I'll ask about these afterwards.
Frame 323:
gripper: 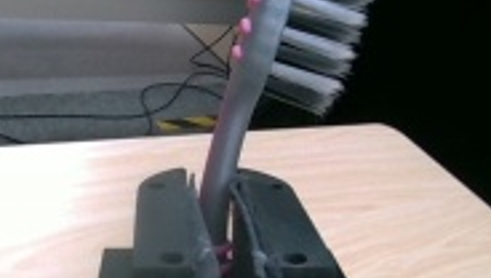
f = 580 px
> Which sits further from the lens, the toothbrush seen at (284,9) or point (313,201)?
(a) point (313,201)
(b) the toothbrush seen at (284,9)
a
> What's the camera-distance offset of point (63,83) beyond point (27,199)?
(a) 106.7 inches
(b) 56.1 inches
b
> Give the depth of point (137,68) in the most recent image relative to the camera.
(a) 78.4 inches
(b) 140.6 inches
a
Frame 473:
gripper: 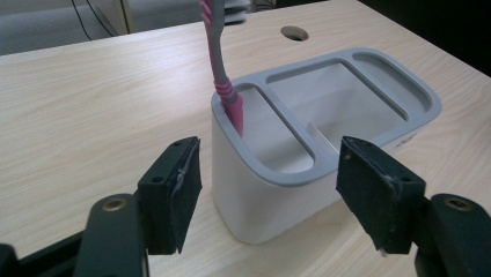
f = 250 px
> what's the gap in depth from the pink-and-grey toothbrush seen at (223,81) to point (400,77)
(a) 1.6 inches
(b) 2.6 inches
b
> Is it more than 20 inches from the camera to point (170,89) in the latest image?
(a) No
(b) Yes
a
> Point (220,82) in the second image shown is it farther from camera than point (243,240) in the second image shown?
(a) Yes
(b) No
b
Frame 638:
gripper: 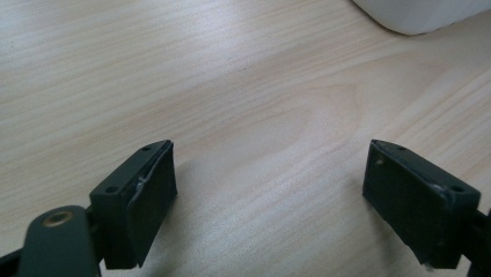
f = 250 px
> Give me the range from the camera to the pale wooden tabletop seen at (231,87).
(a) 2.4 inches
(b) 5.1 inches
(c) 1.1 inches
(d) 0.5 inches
b
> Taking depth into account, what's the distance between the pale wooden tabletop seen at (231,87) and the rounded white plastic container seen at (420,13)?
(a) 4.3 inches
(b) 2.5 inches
a
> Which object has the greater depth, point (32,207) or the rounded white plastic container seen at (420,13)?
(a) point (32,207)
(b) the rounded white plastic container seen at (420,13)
b
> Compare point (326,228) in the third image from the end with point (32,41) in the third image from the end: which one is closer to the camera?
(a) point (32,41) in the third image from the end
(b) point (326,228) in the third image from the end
b
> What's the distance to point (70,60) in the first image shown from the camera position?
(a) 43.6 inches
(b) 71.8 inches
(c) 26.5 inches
b
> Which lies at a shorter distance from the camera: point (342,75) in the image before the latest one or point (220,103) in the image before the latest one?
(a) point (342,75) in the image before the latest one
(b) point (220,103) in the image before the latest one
b
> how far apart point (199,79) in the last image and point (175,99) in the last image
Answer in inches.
0.7 inches
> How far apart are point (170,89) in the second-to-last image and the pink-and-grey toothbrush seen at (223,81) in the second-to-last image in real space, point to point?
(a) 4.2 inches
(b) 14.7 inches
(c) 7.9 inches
c
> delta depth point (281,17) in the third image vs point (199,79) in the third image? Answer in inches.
1.0 inches
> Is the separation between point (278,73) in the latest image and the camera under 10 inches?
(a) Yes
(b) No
a
